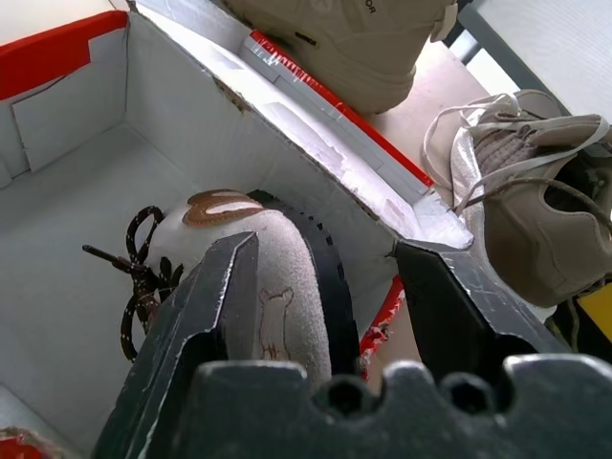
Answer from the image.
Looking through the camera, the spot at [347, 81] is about 29.6 centimetres away.
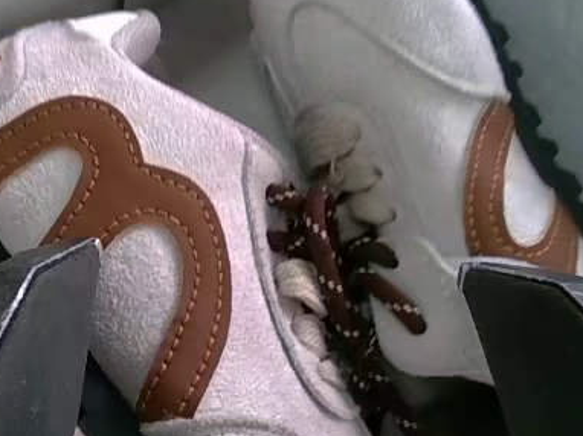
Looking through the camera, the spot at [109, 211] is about 11.6 centimetres away.
